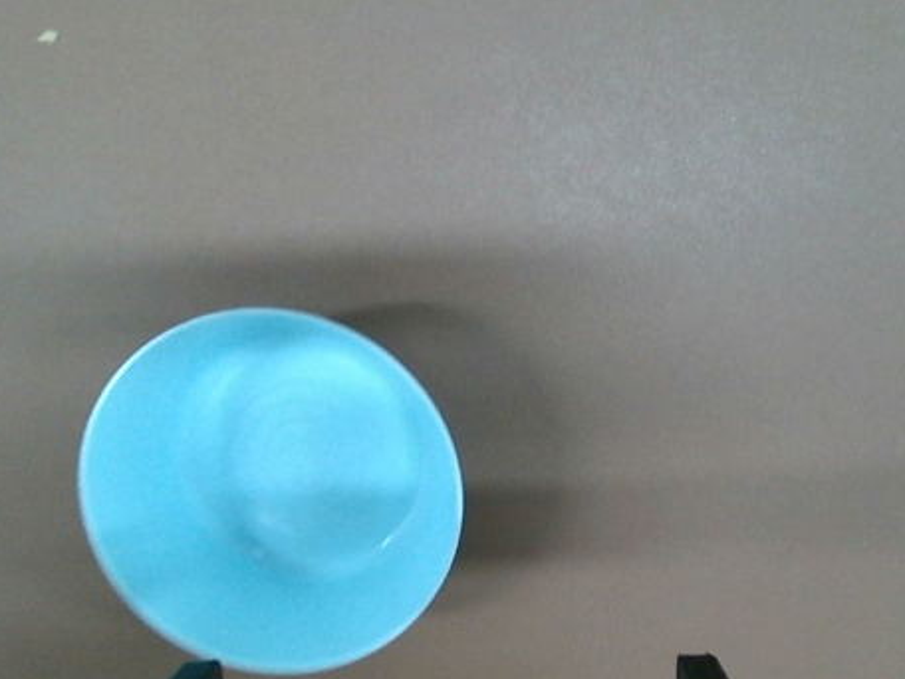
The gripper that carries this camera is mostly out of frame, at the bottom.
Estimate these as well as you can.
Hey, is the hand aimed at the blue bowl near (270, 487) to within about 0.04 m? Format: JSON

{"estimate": false}

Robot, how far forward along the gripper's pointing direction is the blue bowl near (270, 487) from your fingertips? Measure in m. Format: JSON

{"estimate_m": 0.128}

